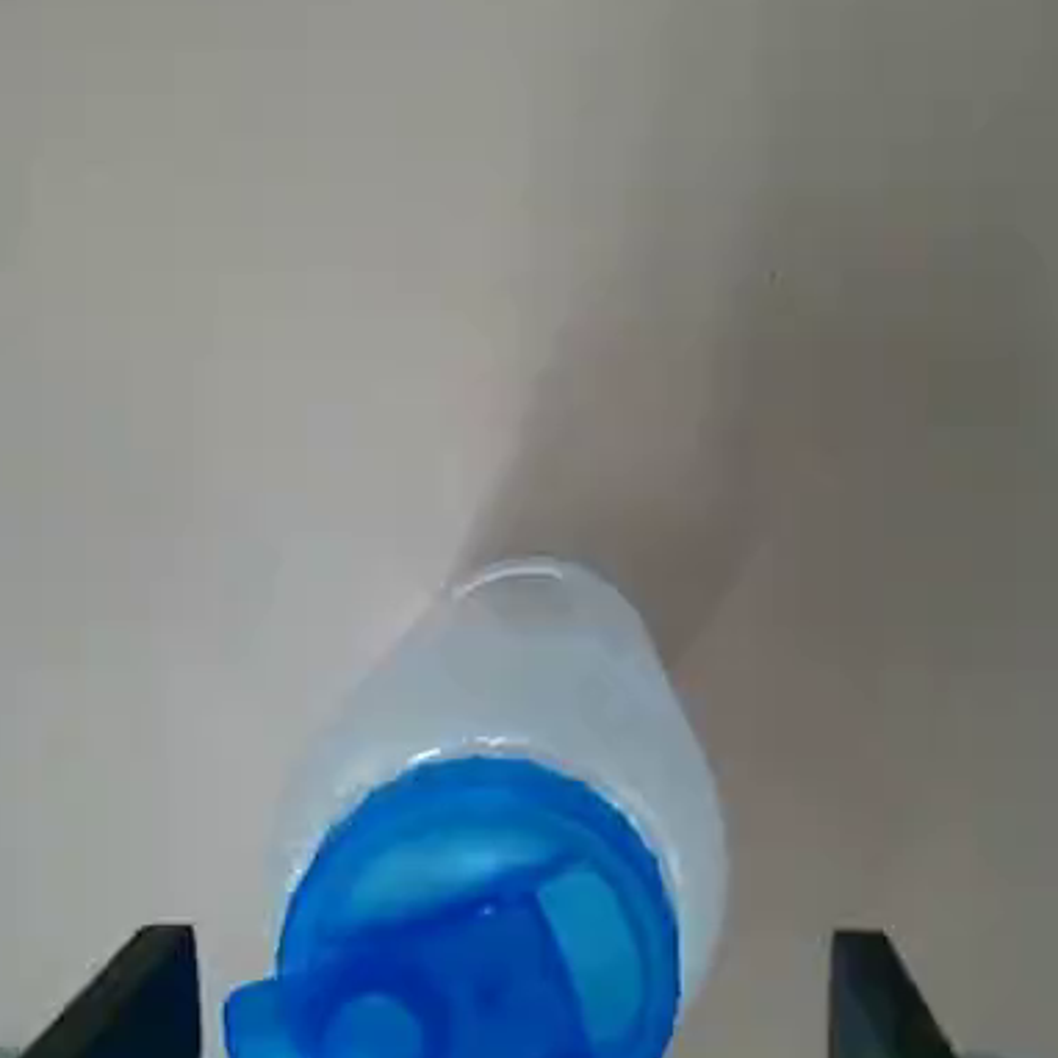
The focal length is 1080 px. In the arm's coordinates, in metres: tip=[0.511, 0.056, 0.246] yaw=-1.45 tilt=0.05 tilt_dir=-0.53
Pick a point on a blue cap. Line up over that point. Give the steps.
Blue cap: pixel (469, 965)
Where the gripper would land: (521, 945)
Gap right in the picture ≈ -0.007 m
Gap up in the picture ≈ 0.000 m
Picture right, in the arm's axes = (cos(yaw), sin(yaw)) = (cos(-1.45), sin(-1.45)) = (0.121, -0.993)
Picture up, in the arm's axes = (-sin(yaw), cos(yaw)) = (0.993, 0.121)
Move = gap right × picture right + gap up × picture up = -0.007 × (0.121, -0.993) + 0.000 × (0.993, 0.121) = (-0.001, 0.007) m
New position = tip + move = (0.511, 0.056) + (-0.001, 0.007) = (0.510, 0.063) m
Distance to move = √((-0.001)² + 0.007²) = 0.007 m
Lined up before the move (within 0.02 m)? 0.007 < 0.02, so yes
